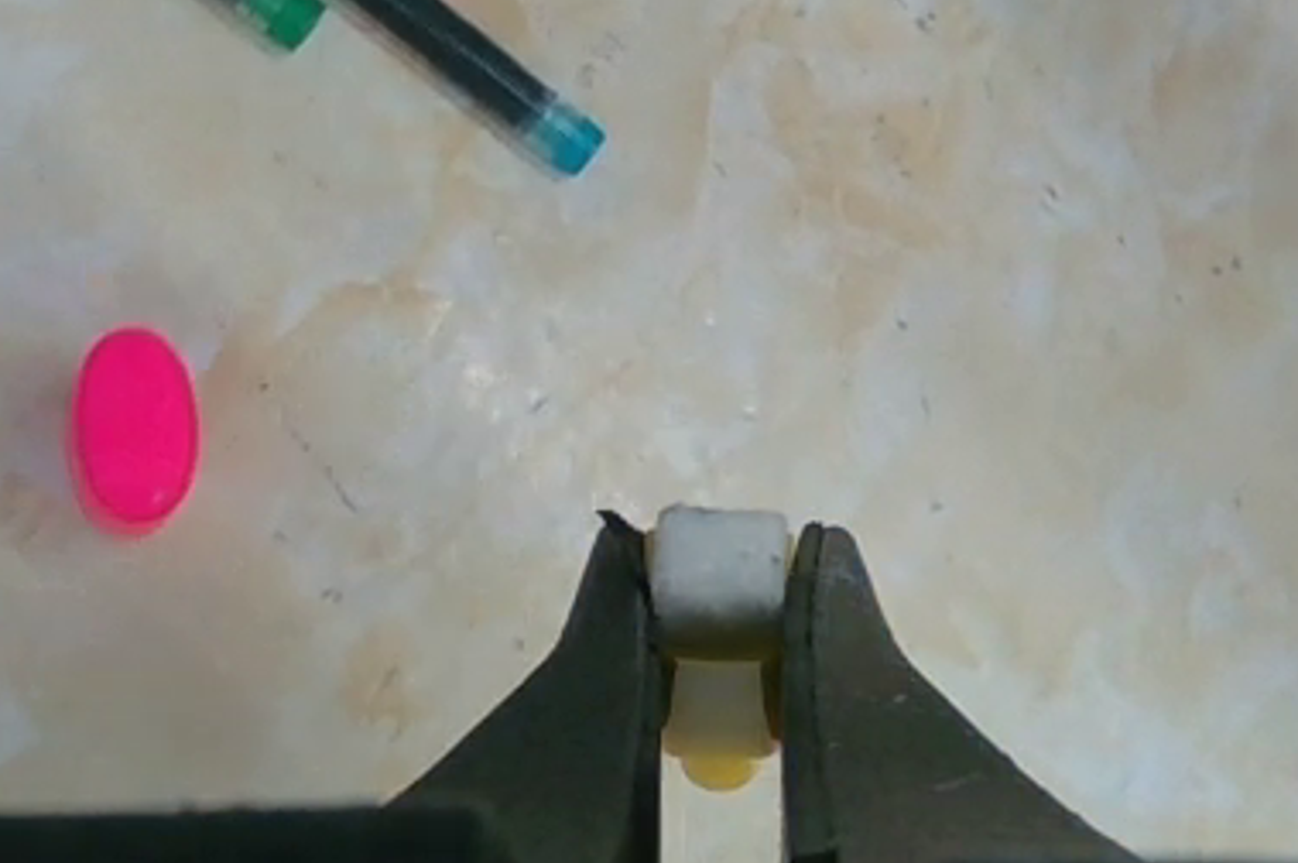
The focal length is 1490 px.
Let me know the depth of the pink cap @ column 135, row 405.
about 0.190 m
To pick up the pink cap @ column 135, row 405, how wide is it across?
about 0.015 m
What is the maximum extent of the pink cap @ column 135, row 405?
about 0.027 m
